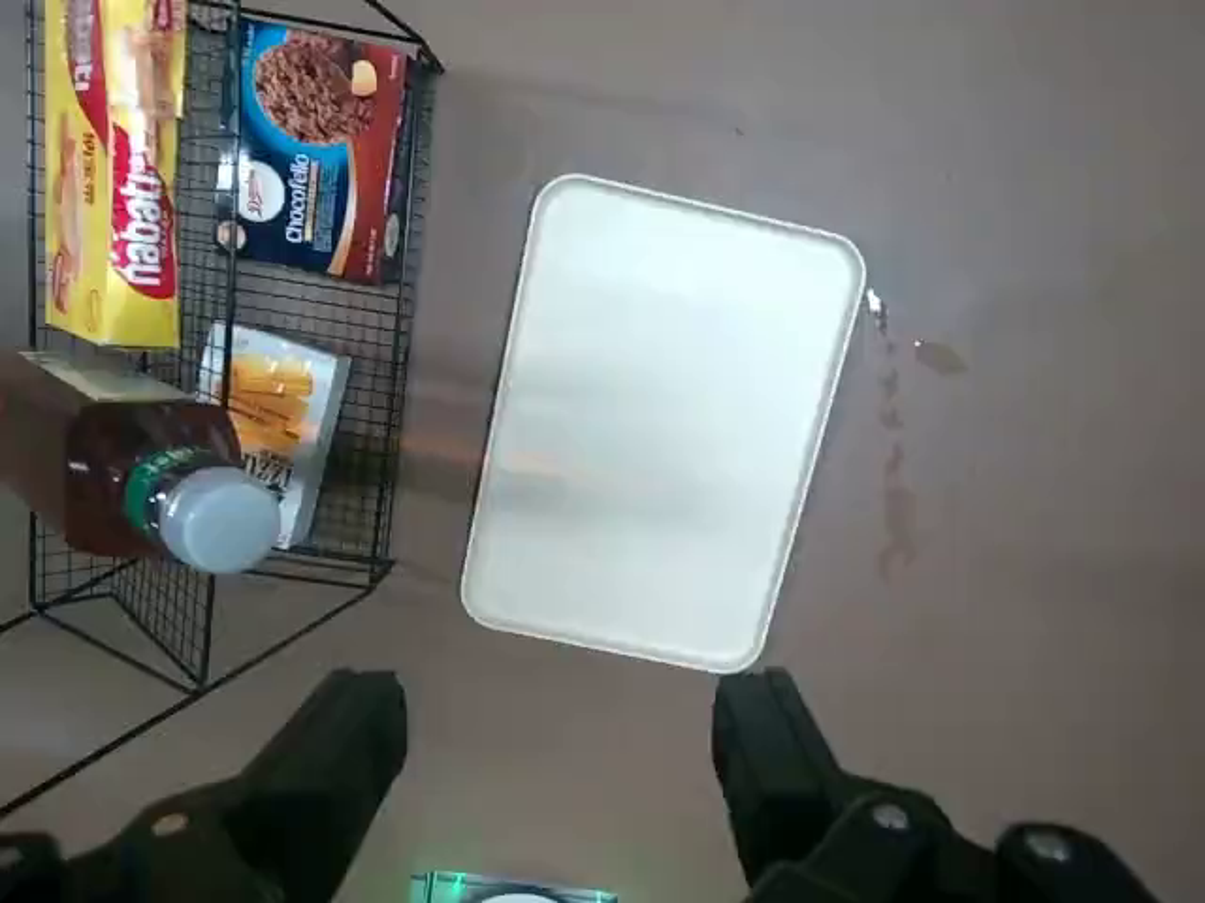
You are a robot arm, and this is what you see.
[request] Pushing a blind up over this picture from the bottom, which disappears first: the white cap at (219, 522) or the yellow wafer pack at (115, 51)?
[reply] the white cap
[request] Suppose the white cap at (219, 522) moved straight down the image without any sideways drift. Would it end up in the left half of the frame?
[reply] yes
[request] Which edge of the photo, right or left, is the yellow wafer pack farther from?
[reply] right
